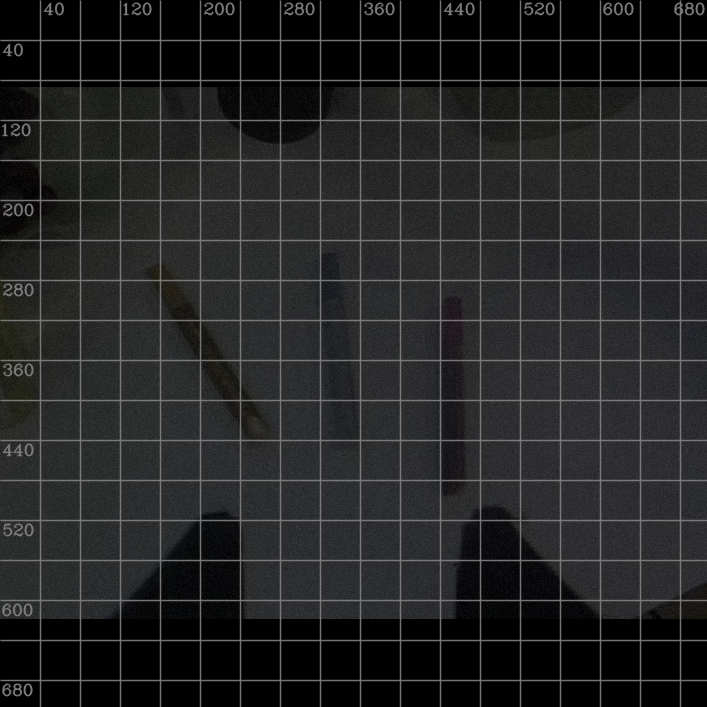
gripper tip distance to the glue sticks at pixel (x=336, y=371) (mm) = 422
